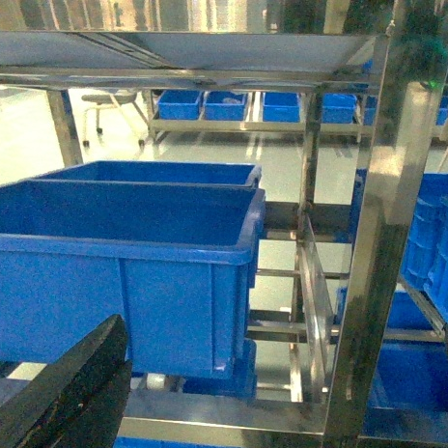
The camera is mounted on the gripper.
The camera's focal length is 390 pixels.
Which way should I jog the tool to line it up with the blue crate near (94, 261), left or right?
Pretty sure it's left.
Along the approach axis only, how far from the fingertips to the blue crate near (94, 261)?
That'd be 10.8 inches.
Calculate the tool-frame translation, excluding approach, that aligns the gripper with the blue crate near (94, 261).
Go 7.2 inches to the left and 6.3 inches down.
